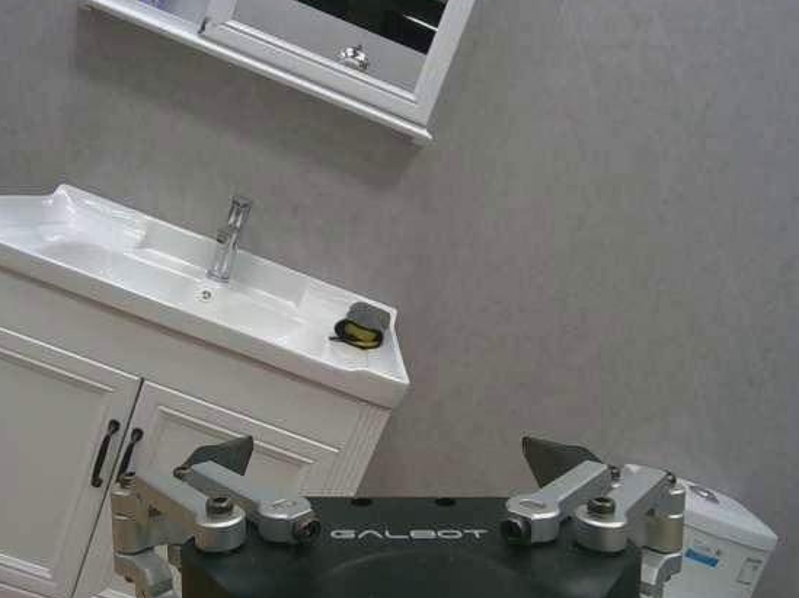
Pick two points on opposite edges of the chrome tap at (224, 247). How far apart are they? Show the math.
Actual size ≈ 18.8 cm
Endpoints: (215, 280), (241, 196)
Size in the image = √((241 − 215)² + (280 − 196)²) = 88 px
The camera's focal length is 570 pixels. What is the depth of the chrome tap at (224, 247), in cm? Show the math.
Depth = focal length × actual size / size in the image = 570 × 18.8 / 88 = 121.8 cm
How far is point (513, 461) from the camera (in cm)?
138.3
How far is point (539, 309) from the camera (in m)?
1.294
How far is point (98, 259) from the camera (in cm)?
112.2
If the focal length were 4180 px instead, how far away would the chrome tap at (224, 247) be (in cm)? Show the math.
Depth = focal length × actual size / size in the image = 4180 × 18.8 / 88 = 893.0 cm
